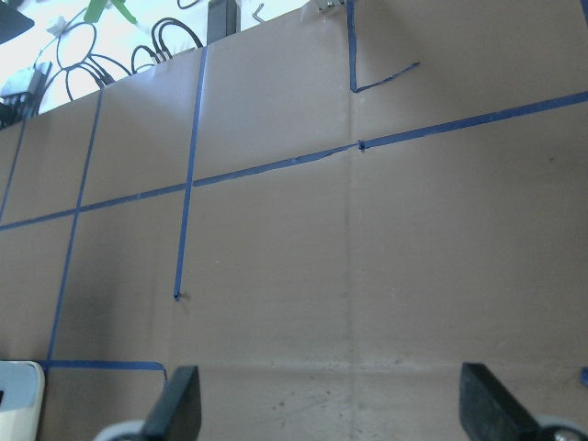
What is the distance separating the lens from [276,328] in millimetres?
463

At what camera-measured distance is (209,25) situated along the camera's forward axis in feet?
2.48

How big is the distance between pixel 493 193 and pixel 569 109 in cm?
10.0

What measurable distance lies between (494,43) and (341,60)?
0.17 meters

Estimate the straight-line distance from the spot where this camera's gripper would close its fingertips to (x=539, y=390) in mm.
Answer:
263

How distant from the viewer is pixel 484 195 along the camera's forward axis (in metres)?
0.40

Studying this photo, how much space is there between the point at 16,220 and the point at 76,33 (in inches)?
20.45

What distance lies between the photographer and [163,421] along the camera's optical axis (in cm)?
11.2

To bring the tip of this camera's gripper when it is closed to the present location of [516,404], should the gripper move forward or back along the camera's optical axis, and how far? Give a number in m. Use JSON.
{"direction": "back", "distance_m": 0.044}

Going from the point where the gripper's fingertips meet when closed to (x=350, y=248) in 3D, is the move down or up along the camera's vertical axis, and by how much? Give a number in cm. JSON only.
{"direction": "up", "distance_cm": 2.8}

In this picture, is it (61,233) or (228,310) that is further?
(61,233)

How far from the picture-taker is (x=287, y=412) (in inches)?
16.89

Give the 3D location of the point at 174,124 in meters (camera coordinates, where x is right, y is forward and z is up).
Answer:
(-0.185, 0.649, 0.146)

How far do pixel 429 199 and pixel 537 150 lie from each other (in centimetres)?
10.5

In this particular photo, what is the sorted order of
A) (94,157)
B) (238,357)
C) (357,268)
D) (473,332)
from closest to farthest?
(473,332)
(357,268)
(238,357)
(94,157)

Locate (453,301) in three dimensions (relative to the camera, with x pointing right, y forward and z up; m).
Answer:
(0.142, 0.386, -0.073)

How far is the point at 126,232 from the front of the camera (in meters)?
0.63

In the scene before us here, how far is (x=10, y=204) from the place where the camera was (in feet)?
2.68

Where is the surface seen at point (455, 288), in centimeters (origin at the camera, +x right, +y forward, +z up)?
(14.5, 38.8, -6.2)

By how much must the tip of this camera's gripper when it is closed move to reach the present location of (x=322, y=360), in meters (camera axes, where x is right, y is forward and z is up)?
(0.014, 0.268, -0.083)

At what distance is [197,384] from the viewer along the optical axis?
142 mm

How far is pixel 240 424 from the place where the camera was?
1.476 ft

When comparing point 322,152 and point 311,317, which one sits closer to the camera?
point 311,317

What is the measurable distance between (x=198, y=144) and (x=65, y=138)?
0.34 meters

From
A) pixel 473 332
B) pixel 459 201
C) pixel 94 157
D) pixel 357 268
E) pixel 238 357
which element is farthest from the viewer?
pixel 94 157

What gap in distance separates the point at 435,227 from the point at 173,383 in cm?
33.3

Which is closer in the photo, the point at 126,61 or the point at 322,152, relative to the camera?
the point at 322,152
